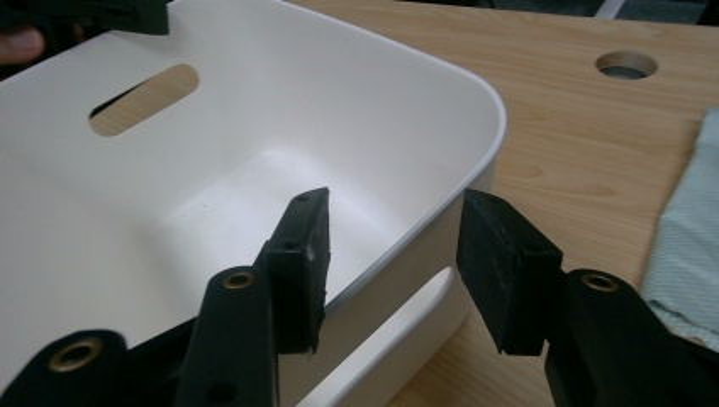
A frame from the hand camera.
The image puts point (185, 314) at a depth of 23.8 centimetres.
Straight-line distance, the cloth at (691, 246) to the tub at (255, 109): 31.3 centimetres.
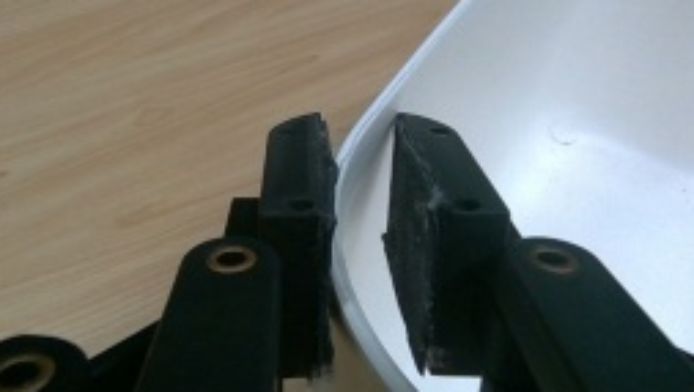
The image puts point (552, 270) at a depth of 7.2 centimetres.
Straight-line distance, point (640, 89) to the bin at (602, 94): 1.6 centimetres.
